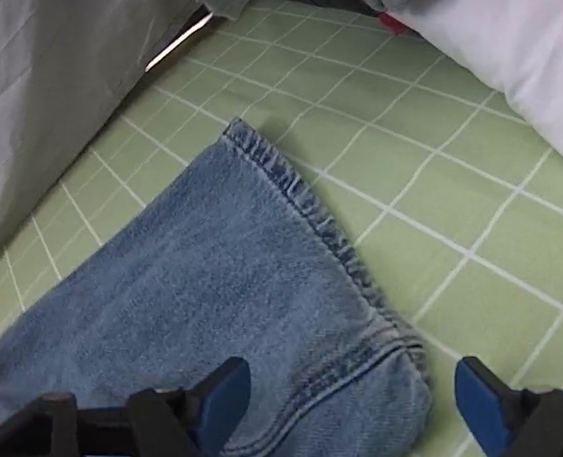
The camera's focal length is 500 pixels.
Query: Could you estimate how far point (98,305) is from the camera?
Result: It's 26.6 centimetres away.
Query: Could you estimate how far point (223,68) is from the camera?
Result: It's 38.1 centimetres away.
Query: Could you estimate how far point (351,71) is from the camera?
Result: It's 30.3 centimetres away.
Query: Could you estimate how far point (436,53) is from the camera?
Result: It's 27.9 centimetres away.
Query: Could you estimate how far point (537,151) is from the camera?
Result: It's 20.6 centimetres away.
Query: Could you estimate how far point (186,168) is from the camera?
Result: It's 29.2 centimetres away.
